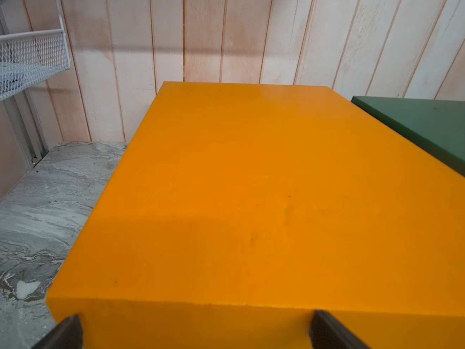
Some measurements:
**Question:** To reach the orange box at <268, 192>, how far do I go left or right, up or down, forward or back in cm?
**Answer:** 4.2 centimeters to the right, 2.2 centimeters up and 6.4 centimeters forward

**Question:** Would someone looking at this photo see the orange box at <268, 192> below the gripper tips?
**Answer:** no

